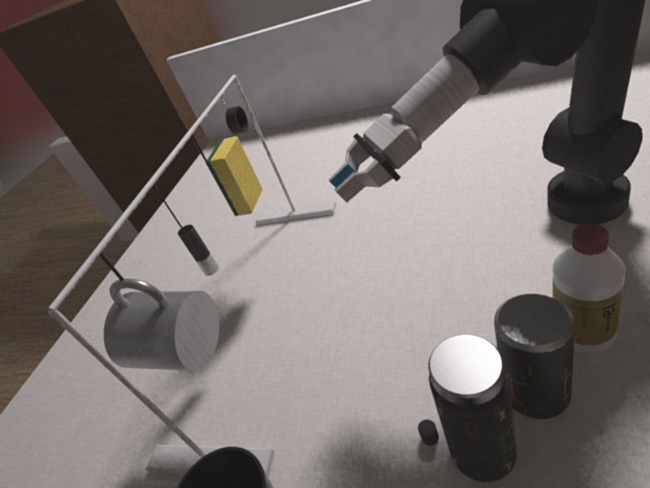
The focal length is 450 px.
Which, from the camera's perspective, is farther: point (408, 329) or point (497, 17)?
point (408, 329)

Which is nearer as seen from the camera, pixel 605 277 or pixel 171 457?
pixel 605 277

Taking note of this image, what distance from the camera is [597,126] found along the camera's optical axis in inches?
21.71

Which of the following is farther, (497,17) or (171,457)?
(171,457)

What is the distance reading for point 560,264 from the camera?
0.451 meters

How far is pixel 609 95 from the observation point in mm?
528

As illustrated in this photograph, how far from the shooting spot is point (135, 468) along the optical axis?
558mm

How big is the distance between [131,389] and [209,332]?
9.4cm

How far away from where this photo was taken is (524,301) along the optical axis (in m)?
0.418

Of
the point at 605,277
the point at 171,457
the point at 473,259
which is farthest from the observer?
the point at 473,259

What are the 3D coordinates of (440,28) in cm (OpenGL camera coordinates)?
(25.0, 46.6, -97.6)

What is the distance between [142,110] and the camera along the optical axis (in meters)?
1.493

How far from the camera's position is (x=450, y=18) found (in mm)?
959

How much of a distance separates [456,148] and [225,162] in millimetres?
481

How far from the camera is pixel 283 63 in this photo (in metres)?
1.105

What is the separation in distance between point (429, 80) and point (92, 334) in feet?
2.296

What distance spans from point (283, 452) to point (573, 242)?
38.0cm

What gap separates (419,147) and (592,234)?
182mm

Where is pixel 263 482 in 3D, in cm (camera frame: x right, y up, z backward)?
(-5.2, -20.3, -38.5)

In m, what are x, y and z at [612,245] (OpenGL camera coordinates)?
(0.373, -0.002, -0.587)

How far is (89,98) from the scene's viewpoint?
1.508 meters

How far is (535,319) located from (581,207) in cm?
28.5

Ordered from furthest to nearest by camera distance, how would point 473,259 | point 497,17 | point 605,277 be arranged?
point 473,259 > point 605,277 > point 497,17
